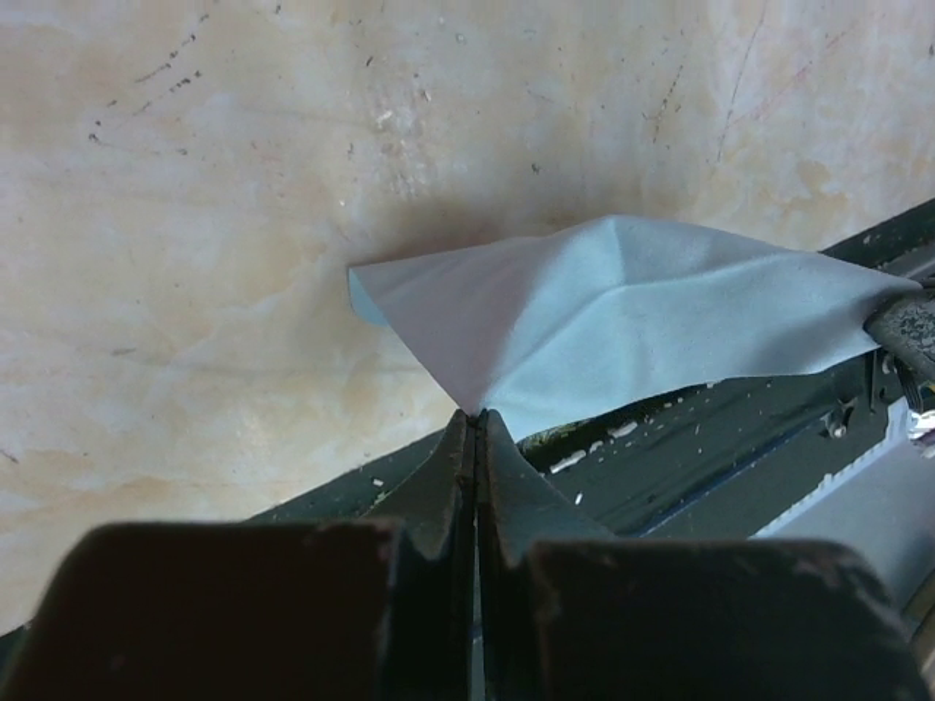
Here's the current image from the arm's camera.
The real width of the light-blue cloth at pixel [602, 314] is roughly 5.0 centimeters.
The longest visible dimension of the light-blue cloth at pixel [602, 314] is 11.8 centimeters.
